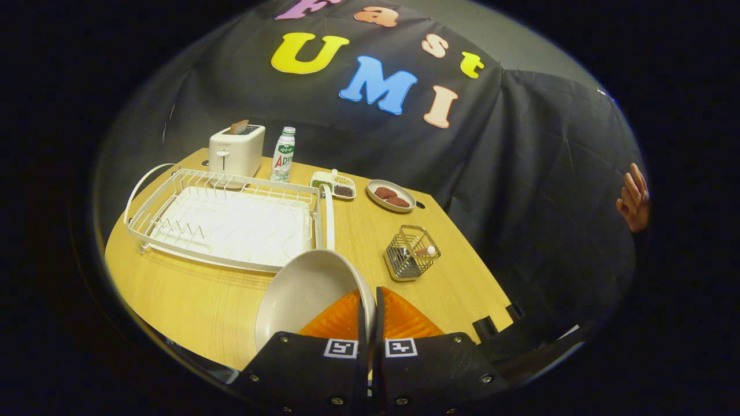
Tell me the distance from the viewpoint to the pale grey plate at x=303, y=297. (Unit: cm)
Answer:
19.0
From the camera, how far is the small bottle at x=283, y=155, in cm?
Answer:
41.2
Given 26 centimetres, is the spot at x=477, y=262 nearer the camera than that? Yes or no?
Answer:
no
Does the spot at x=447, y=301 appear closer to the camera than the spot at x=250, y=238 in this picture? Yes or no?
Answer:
no
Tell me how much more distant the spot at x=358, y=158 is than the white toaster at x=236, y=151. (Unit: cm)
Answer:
54.3
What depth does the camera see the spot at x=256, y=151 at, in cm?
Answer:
40.4
